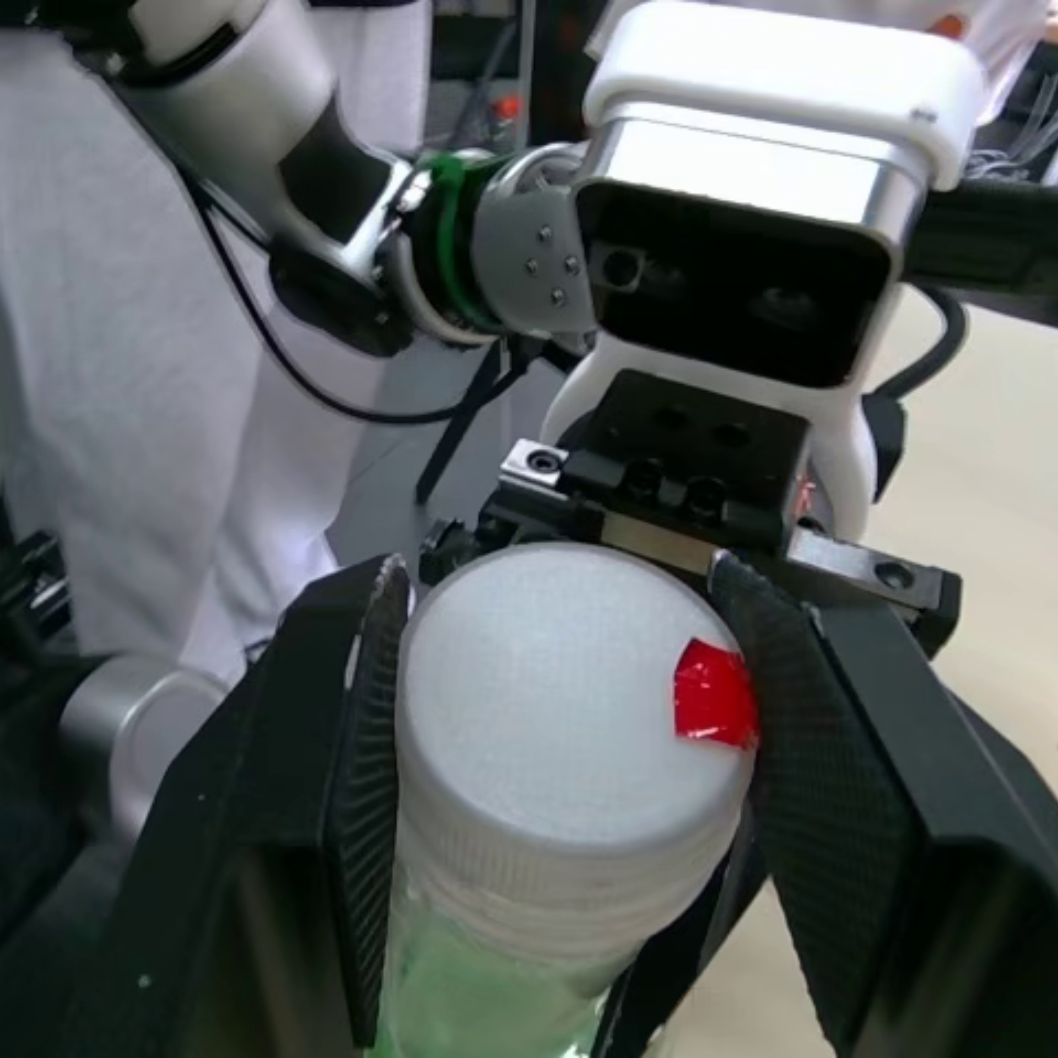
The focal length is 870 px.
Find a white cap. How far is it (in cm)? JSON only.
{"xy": [565, 825], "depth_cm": 7.8}
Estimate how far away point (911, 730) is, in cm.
6.3
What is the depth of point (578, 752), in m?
0.082
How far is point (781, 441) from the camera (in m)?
0.133
